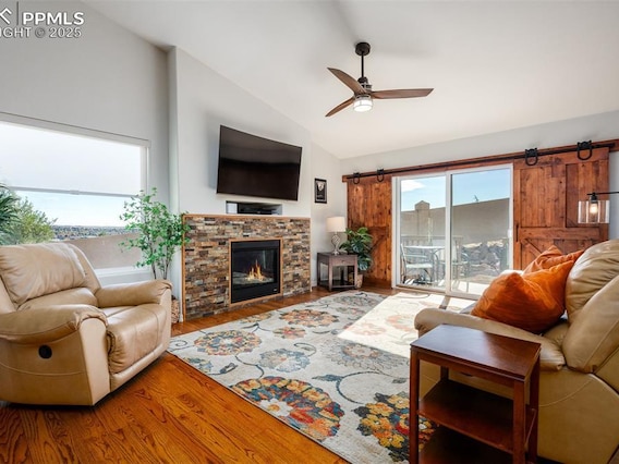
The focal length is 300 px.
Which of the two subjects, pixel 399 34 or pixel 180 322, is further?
pixel 180 322

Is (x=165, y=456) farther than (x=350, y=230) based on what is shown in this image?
No

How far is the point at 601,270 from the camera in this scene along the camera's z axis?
58.5 inches

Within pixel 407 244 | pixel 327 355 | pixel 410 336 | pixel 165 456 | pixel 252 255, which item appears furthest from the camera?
pixel 407 244

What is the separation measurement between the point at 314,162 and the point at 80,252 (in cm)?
394

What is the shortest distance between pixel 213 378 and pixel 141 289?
0.94 metres

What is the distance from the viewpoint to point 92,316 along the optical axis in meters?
1.73

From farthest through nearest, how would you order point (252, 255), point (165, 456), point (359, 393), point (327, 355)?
1. point (252, 255)
2. point (327, 355)
3. point (359, 393)
4. point (165, 456)

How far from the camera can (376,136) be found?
501 centimetres

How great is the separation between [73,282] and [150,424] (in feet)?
4.42

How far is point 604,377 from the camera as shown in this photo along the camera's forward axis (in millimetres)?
1282

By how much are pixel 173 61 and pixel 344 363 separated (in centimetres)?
385

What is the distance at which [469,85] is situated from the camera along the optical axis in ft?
11.5

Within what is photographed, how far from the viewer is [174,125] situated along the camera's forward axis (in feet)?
11.9

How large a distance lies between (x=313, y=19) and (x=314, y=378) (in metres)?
3.21

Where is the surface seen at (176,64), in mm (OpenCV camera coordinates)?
(-1611, -2010, 3582)

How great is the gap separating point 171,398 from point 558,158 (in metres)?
4.95

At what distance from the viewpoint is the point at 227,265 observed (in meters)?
3.97

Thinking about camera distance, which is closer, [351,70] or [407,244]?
[351,70]

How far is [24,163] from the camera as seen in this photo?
281cm

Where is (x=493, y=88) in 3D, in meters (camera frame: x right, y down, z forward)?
(2.06, -1.61, 3.51)

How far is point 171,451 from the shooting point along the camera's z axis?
1.46 meters

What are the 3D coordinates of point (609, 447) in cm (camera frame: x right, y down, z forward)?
(120, 86, 127)
